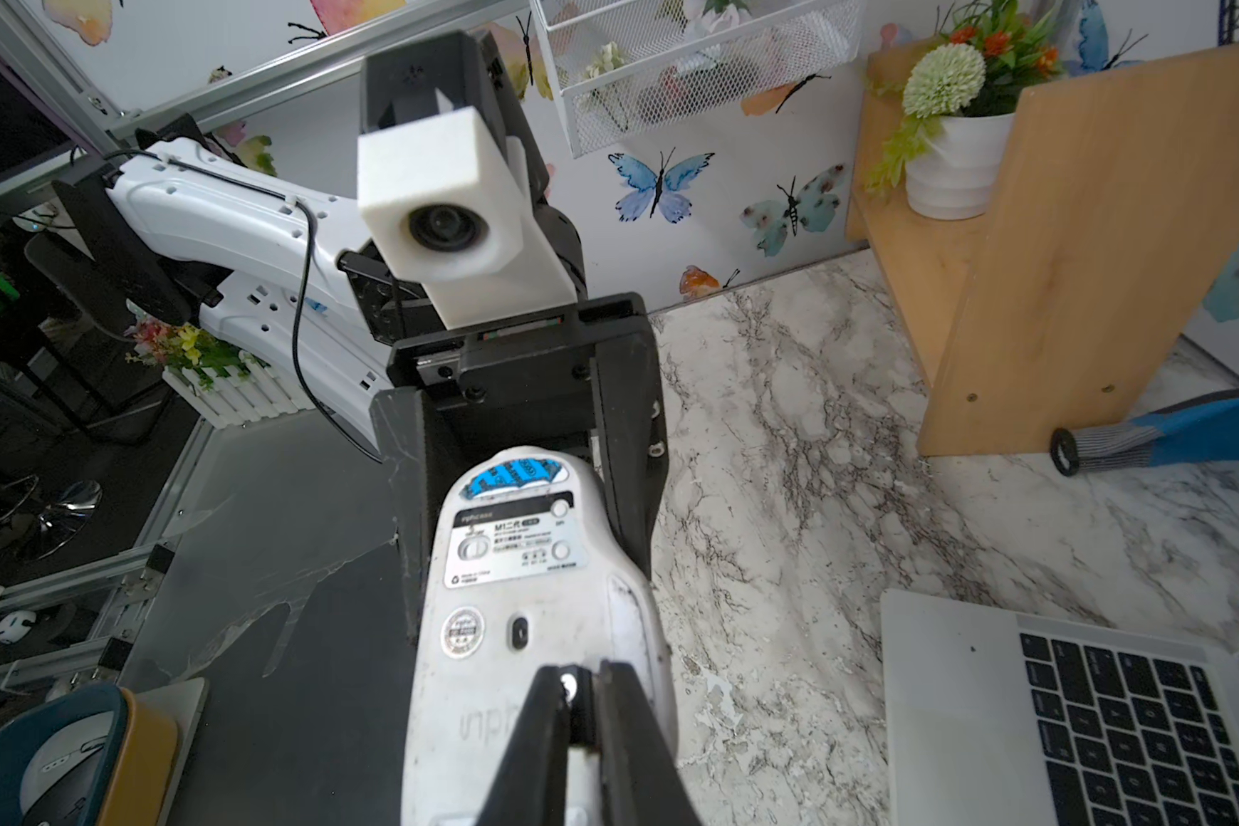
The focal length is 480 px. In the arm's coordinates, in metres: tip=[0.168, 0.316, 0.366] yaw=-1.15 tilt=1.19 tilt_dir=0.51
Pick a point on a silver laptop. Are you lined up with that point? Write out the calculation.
Silver laptop: at (1069, 737)
Where the gripper would land if lowered vertically: (581, 703)
Error right in the image ≈ 0.270 m
Error up in the image ≈ 0.042 m (as if seen from straight overhead; perspective puts the point's pixel below the landing spot)
Image right, in the arm's axes = (cos(yaw), sin(yaw)) = (cos(-1.15), sin(-1.15)) = (0.408, -0.913)
Image up, in the arm's axes = (-sin(yaw), cos(yaw)) = (0.913, 0.408)
Move = error right * image right + error up * image up = 0.270 * (0.408, -0.913) + 0.042 * (0.913, 0.408) = (0.149, -0.229) m
Target = tip + move = (0.168, 0.316) + (0.149, -0.229) = (0.317, 0.087) m
Distance to move = sqrt(0.149^2 + (-0.229)^2) = 0.273 m
Lined up (within 0.02 m)? 0.273 >= 0.02, so no
